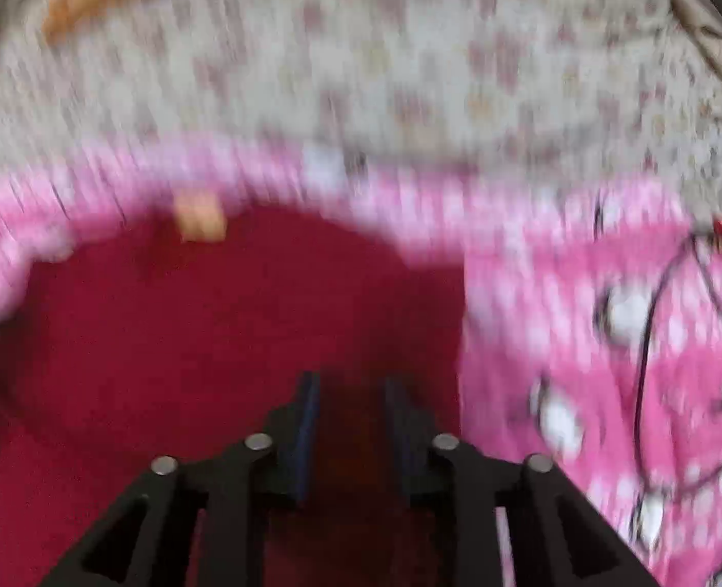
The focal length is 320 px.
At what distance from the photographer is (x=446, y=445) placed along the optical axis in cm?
7.7

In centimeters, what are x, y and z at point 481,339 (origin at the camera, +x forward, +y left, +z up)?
(17.7, -7.2, -2.7)

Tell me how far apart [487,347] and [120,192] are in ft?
1.142

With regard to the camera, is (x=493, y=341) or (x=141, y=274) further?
(x=141, y=274)

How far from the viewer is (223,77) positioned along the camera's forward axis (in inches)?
8.64

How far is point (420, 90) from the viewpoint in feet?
0.690

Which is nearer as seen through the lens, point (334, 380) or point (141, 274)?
point (334, 380)

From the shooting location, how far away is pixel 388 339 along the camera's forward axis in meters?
0.172

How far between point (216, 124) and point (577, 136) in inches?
12.32

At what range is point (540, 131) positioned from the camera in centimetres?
20.3

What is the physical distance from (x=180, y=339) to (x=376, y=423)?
0.395 ft

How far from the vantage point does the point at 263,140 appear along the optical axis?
8.72 inches

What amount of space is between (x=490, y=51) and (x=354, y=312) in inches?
10.02

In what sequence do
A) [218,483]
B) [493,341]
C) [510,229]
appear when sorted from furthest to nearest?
[510,229] → [493,341] → [218,483]

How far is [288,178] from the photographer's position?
222 mm

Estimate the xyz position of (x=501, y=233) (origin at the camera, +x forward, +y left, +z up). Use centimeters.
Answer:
(21.8, -10.6, 4.5)

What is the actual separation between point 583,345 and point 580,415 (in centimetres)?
5.2

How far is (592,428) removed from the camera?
0.129m

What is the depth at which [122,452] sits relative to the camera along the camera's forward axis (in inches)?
4.42

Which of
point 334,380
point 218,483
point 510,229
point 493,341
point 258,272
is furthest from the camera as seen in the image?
point 510,229

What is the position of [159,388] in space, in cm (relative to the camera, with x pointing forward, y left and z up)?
(13.9, 10.9, -5.1)

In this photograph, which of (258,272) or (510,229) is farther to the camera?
(510,229)

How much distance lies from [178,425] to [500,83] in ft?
1.078
